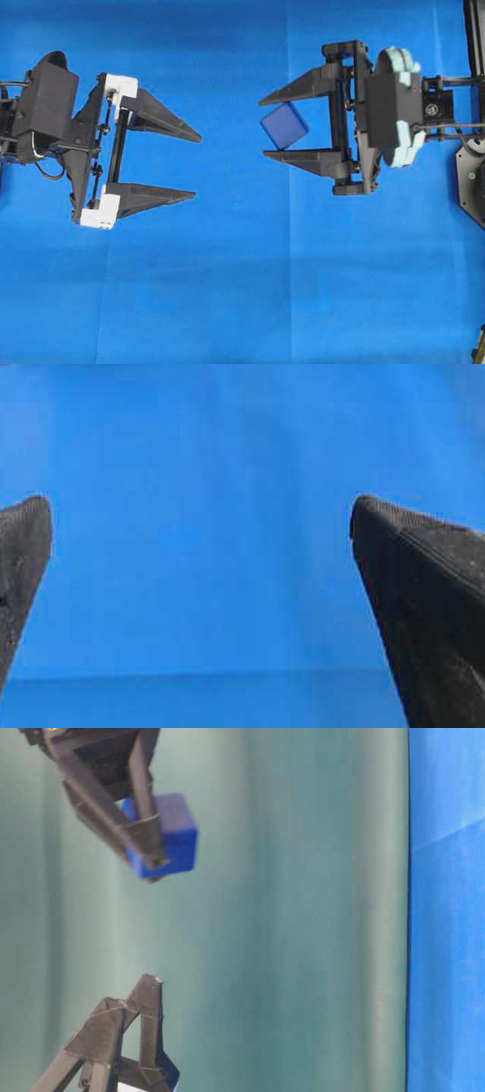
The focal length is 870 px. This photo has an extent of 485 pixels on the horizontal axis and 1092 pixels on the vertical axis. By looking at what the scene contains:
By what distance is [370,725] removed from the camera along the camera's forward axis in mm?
458

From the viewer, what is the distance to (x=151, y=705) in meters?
0.450

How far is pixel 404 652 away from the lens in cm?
14.0

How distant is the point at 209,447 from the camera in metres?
0.567

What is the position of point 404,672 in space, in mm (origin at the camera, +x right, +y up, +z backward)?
(25, -20, -140)

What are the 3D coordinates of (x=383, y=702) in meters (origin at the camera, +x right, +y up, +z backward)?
(0.074, -0.081, -0.468)

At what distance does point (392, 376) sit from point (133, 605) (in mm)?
273

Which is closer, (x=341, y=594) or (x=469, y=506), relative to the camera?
(x=341, y=594)

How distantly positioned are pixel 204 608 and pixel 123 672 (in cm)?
6.0

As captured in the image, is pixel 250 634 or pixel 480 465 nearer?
pixel 250 634

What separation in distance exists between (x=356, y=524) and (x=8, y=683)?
1.069 feet

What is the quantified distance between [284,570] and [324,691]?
79 millimetres

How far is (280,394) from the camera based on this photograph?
23.90 inches

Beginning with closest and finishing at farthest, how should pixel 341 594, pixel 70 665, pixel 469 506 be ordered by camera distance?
pixel 70 665 → pixel 341 594 → pixel 469 506

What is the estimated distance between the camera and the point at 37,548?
161mm

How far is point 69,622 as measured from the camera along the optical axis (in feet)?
1.551

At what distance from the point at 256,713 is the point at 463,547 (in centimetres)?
33.9

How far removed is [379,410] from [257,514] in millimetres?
135

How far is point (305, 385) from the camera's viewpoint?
617 mm

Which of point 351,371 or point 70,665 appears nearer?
point 70,665

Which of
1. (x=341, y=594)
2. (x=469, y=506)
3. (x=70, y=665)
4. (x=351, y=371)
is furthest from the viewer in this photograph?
(x=351, y=371)

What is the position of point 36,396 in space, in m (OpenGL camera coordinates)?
(-0.139, 0.101, -0.577)

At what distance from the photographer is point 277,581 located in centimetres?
50.7
